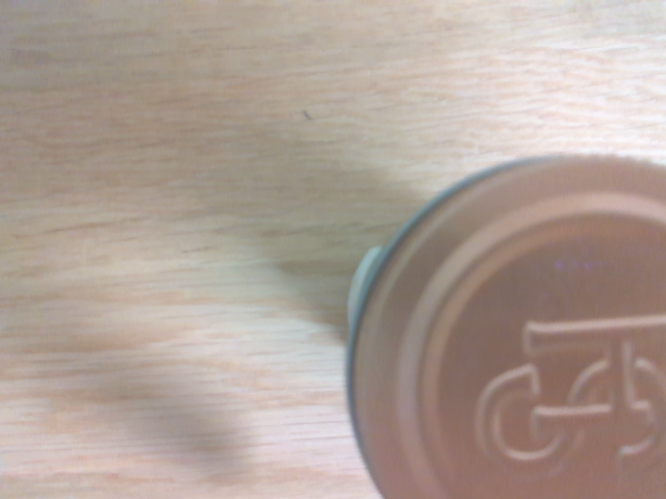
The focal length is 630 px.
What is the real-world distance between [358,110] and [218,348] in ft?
0.242

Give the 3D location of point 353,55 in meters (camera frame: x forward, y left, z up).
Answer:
(0.168, -0.005, 0.050)

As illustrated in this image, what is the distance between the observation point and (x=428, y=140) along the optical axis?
16.8 centimetres

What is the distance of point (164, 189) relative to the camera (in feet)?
0.550

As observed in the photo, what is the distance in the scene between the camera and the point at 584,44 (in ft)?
0.553

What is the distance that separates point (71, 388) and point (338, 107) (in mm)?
103

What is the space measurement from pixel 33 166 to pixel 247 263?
6.1 centimetres

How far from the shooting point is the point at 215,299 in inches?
6.63

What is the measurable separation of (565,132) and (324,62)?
67mm

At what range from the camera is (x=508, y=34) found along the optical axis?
0.168 metres

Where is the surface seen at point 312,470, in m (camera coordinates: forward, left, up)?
(0.170, 0.006, -0.061)

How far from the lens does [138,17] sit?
16.7 cm

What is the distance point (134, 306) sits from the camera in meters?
0.168

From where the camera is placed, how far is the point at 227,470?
16.9 cm
